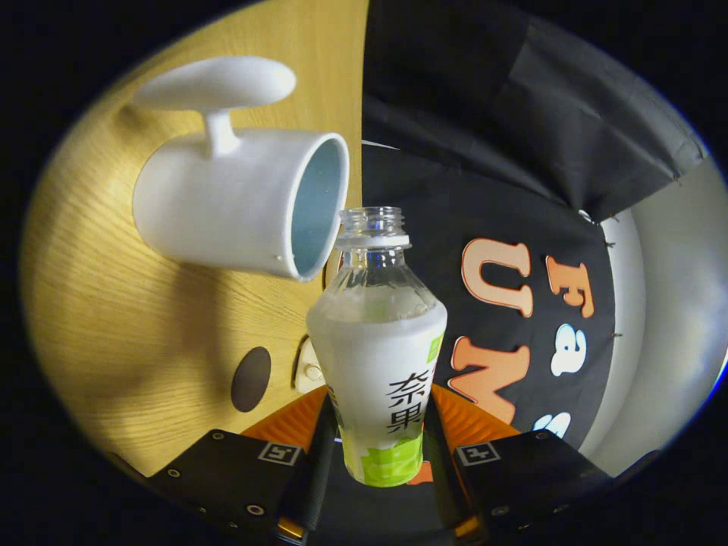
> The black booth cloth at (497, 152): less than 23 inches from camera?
No
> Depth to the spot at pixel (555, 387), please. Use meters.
It's 0.595 meters away.
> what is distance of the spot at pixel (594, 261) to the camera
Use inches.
Maybe 32.3 inches.
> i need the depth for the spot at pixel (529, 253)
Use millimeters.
Close to 775 millimeters.
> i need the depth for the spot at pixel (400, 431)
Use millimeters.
Close to 97 millimeters.
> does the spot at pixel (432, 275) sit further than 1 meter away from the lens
No
